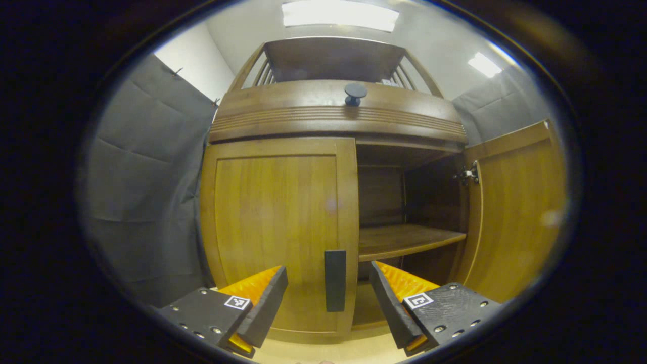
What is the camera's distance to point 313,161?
0.281 m

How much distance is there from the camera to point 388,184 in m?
0.652

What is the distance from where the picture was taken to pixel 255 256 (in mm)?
251

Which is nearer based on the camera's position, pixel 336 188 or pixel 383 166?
pixel 336 188

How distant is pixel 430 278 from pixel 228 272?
599 millimetres

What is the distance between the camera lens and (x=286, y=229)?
0.261m

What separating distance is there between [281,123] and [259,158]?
91 millimetres

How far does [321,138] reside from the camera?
0.944 feet

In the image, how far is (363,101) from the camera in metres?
0.303

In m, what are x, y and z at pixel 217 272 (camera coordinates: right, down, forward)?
(-0.222, 0.213, 0.240)

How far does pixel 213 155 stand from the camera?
0.898 ft

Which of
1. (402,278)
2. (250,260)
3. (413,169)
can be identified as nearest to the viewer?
(402,278)

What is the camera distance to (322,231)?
0.858 feet

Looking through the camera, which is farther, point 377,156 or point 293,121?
point 377,156

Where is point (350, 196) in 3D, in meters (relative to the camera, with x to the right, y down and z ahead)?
(0.047, 0.025, 0.272)

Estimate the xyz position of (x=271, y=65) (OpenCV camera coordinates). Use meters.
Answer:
(-0.265, -0.699, 0.596)

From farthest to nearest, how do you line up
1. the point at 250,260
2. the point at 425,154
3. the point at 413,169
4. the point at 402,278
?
the point at 413,169 > the point at 425,154 > the point at 250,260 > the point at 402,278

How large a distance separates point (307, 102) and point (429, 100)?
33.1 centimetres

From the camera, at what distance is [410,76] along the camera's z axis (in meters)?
0.485

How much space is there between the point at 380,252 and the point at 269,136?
1.098 ft

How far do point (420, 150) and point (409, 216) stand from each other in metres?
0.369

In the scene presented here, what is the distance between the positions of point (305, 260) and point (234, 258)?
138 millimetres

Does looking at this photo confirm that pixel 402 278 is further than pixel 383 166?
No
